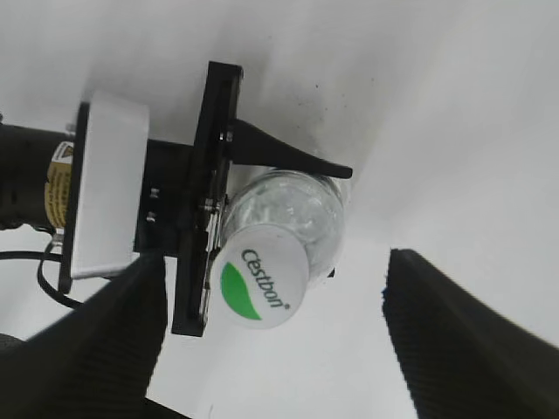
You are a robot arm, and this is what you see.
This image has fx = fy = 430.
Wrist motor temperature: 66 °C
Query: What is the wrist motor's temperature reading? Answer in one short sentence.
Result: The wrist motor reads 66 °C.
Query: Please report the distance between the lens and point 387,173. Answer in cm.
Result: approximately 29.5cm
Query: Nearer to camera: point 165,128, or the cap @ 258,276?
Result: the cap @ 258,276
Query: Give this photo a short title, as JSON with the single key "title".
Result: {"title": "Clear bottle beside a black robot gripper"}
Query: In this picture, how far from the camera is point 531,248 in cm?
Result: approximately 29.4cm
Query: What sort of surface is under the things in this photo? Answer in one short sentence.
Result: They are over a plain, pale surface.
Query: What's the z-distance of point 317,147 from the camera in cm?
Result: approximately 29.8cm
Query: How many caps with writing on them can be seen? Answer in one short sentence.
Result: There is one cap with writing on it.
